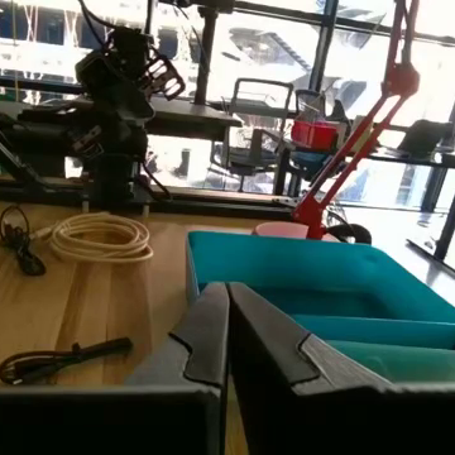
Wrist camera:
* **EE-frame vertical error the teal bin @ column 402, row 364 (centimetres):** down 15.1
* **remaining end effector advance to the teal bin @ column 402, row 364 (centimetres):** 15.9
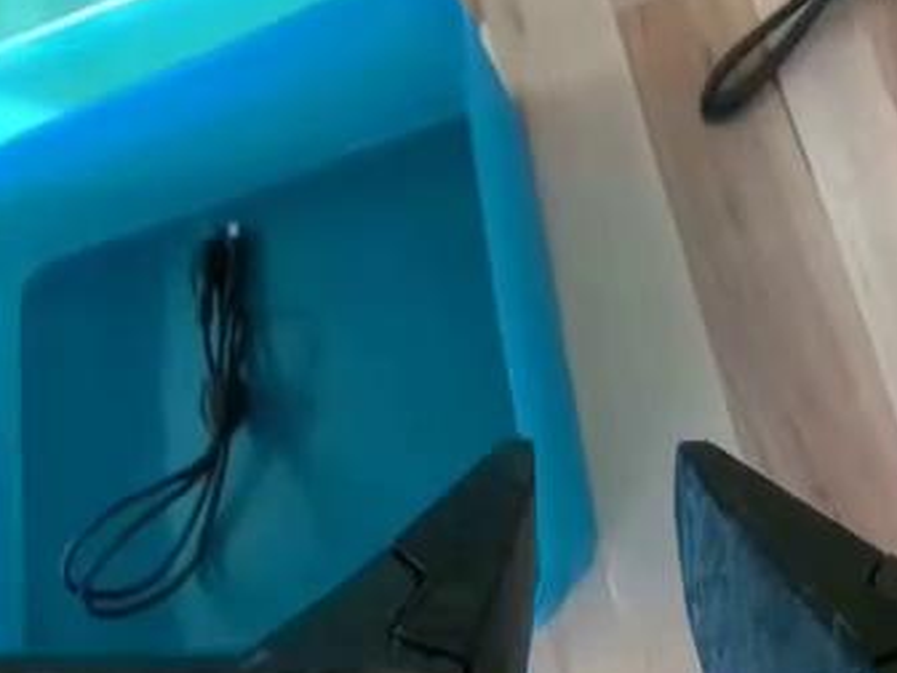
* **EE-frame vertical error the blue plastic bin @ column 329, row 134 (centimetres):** up 2.0
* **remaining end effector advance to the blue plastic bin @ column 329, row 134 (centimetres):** 22.5
